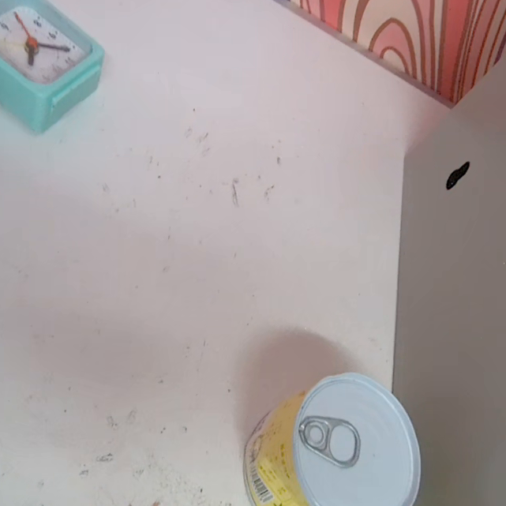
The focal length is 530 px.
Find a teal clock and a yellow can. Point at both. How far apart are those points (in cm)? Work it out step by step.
Teal clock: at (21, 50), depth ≈ 30.6 cm
Yellow can: at (331, 451), depth ≈ 25.9 cm
Gap across the image ≈ 26.9 cm
Depth gap = 30.6 − 25.9 = 4.7 cm
Distance = √(gap across the image² + depth gap²) = √(26.9² + 4.7²) = 27.3 cm
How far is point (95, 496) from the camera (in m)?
0.26
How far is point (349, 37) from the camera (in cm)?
53.2
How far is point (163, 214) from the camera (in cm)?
33.7
